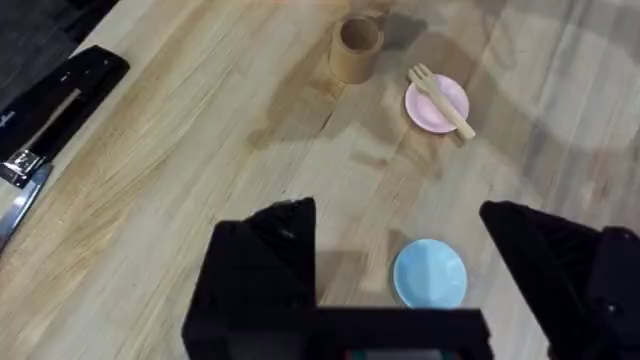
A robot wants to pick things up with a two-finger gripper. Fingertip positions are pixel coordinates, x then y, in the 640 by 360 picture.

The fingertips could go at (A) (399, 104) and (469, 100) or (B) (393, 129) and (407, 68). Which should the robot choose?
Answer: A

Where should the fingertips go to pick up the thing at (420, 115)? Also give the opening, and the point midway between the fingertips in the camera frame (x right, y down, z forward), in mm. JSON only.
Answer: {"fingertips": [[402, 90], [469, 118]], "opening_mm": 90, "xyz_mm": [148, -99, 454]}

